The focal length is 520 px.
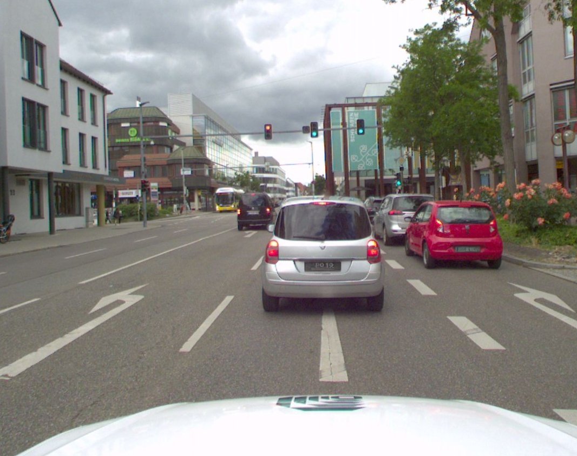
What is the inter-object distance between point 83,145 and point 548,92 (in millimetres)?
30776

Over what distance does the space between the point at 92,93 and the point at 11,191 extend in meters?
13.0

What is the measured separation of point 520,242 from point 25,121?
23.3m

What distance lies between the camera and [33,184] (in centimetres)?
3186

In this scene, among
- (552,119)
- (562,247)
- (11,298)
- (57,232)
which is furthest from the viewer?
(57,232)

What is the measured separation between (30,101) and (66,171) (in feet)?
25.0

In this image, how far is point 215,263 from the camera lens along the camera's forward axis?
12.5 m

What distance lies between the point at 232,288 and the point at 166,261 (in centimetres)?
470

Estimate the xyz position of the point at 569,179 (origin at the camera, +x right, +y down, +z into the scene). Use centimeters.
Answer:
(1081, -186, 1959)

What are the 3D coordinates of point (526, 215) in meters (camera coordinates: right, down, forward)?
(6.50, -0.36, 13.97)

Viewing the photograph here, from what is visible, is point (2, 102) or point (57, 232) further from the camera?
point (57, 232)

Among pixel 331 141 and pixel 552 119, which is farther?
pixel 331 141

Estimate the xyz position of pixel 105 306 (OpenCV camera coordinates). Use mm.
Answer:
(-2596, 1085, 7720)

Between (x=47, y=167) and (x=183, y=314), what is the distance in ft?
77.6

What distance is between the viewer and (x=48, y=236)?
2834 cm

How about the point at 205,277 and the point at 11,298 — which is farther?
the point at 205,277

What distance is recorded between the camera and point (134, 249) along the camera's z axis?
56.8ft

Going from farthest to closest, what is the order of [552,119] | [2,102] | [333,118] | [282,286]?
[333,118], [552,119], [2,102], [282,286]

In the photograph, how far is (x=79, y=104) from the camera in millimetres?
37704

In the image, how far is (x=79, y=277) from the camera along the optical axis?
10.8 metres

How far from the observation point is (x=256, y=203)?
27.9 m

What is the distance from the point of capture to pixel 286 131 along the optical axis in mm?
34726

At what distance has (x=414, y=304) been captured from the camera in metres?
7.41
